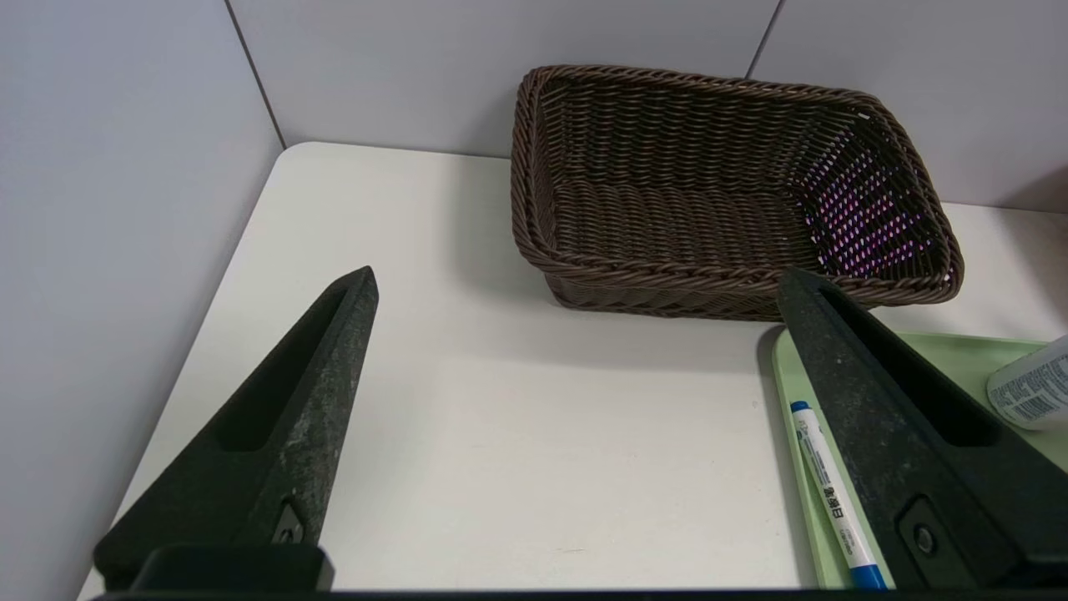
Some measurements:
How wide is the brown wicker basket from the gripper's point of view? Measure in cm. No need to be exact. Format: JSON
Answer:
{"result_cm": 19}
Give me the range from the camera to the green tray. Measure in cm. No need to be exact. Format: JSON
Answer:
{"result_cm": 42}
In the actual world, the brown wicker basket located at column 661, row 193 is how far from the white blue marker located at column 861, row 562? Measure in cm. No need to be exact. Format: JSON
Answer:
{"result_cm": 31}
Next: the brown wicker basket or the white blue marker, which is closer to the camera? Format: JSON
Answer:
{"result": "white blue marker"}
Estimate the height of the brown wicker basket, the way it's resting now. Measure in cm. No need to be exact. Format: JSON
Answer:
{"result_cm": 11}
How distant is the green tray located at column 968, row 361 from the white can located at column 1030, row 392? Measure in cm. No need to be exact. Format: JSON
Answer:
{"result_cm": 5}
